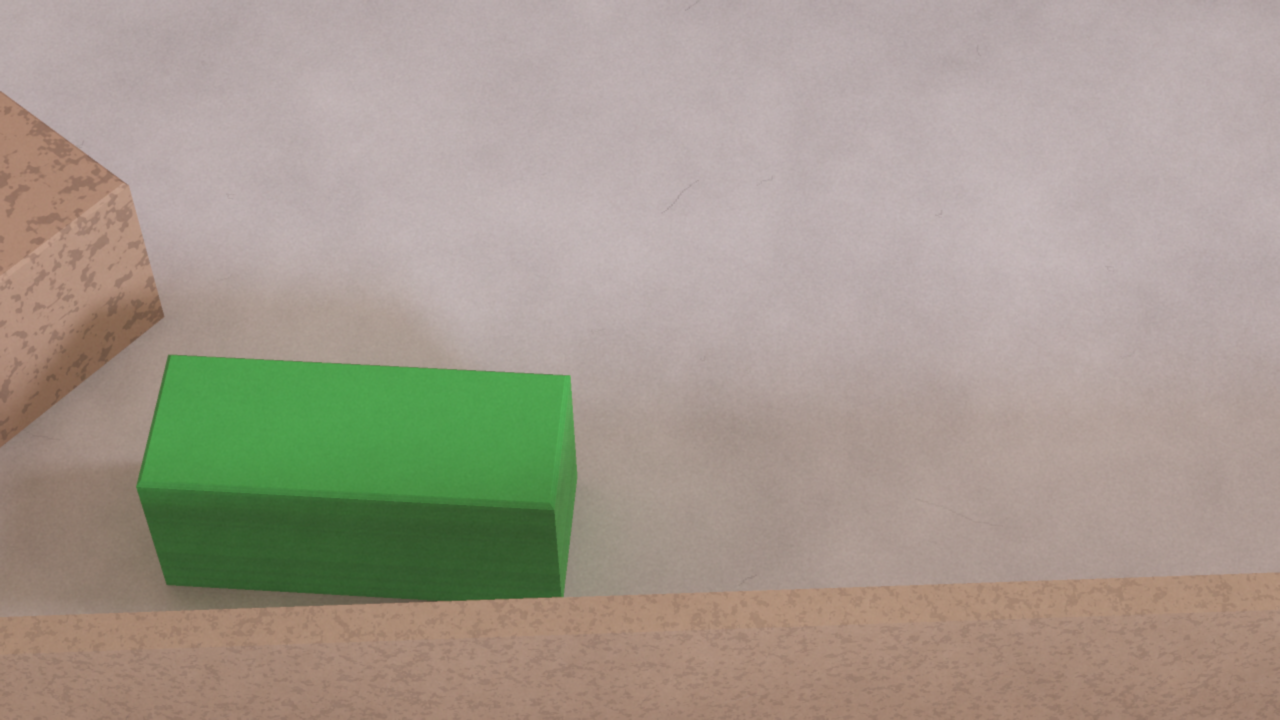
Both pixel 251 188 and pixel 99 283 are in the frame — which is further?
pixel 251 188

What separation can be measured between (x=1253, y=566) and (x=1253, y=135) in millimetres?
123

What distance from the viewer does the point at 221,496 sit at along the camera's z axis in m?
0.506

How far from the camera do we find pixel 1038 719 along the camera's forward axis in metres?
0.467

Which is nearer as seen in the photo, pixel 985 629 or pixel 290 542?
pixel 985 629

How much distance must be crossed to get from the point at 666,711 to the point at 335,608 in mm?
64

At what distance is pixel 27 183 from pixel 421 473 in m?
0.112

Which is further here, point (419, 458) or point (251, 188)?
point (251, 188)

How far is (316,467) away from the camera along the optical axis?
506 millimetres

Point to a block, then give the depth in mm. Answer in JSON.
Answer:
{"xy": [360, 479], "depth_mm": 504}

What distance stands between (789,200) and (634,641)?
0.596ft

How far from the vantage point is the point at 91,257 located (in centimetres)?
54.6

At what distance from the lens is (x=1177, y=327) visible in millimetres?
572

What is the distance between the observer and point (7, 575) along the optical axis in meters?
0.538

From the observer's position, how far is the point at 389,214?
597 mm

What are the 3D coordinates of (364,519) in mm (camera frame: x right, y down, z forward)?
(-55, 32, 508)

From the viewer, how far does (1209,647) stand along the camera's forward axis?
0.449 metres

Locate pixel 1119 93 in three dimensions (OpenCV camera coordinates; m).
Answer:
(0.116, -0.065, 0.616)
